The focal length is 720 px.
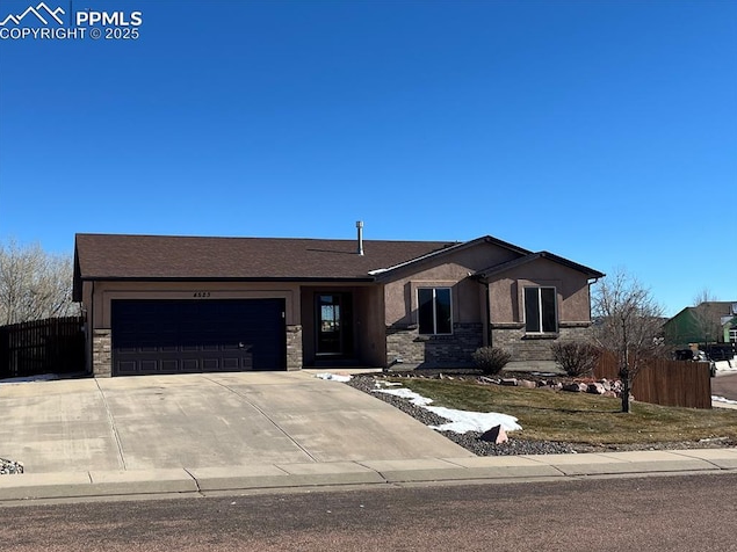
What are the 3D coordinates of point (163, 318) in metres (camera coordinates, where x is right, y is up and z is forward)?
(-5.74, -1.18, 20.01)

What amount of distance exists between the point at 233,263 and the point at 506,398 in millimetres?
9555

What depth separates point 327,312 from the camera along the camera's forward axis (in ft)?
76.8

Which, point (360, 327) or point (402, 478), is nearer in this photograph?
point (402, 478)

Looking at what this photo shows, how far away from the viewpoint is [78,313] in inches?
1460

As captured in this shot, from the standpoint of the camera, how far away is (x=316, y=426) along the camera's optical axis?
42.8ft

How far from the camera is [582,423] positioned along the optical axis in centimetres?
1451

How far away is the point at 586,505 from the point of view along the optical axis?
8.14 meters

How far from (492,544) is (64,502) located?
16.2 feet

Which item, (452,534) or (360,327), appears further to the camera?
(360,327)

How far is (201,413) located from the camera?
44.9ft

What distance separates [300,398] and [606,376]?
37.1 ft

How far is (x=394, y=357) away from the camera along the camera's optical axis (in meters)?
21.2

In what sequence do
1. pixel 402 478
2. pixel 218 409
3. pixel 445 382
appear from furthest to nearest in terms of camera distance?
pixel 445 382 → pixel 218 409 → pixel 402 478

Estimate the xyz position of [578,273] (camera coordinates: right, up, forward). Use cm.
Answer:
(667, 9, 2276)

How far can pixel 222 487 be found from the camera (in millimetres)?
9121

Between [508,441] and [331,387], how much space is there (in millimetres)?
5320

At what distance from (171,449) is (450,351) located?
39.6 feet

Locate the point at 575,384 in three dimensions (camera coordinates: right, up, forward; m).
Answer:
(5.52, -2.90, 19.14)

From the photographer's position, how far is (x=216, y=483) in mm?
9348

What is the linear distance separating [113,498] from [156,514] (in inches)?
49.9

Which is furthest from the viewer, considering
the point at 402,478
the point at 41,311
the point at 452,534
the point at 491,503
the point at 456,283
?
the point at 41,311

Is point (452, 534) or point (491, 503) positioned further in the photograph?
point (491, 503)
